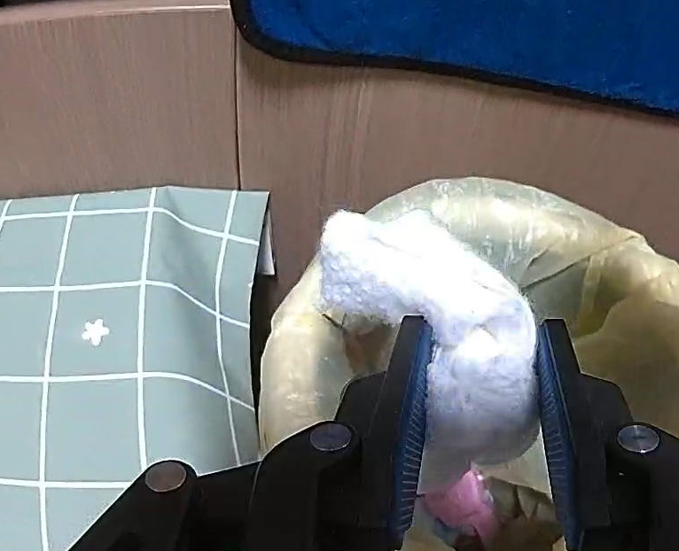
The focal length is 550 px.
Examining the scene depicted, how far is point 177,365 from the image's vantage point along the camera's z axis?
240mm

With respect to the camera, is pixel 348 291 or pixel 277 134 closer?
pixel 348 291

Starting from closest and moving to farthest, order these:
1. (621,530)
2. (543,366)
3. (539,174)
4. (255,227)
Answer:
(621,530) < (543,366) < (255,227) < (539,174)

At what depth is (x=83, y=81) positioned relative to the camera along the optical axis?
24.2cm

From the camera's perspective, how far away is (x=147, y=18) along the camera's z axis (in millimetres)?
222

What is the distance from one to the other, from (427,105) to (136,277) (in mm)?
180

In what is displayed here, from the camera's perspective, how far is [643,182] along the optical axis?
36.5cm

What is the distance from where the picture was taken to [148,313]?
252 millimetres

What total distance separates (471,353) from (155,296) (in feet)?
0.626

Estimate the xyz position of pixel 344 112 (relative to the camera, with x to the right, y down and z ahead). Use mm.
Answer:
(1, -85, 281)

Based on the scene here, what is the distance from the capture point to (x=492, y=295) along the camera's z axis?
0.375 ft

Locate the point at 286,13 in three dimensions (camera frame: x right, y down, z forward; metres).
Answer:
(-0.028, -0.111, 0.218)

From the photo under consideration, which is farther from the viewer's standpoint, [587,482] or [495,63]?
[495,63]

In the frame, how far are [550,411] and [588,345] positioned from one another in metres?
0.214

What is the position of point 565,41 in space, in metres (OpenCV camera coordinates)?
(0.116, -0.124, 0.250)

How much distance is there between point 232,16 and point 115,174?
0.117 m

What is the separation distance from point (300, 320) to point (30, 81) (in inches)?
7.17

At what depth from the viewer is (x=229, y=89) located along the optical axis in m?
0.260

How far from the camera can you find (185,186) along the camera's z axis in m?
0.307

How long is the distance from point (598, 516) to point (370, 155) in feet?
0.868

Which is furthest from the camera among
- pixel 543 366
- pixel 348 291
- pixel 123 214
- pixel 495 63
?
pixel 123 214

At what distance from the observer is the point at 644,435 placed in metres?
0.073

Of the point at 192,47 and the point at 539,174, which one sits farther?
the point at 539,174
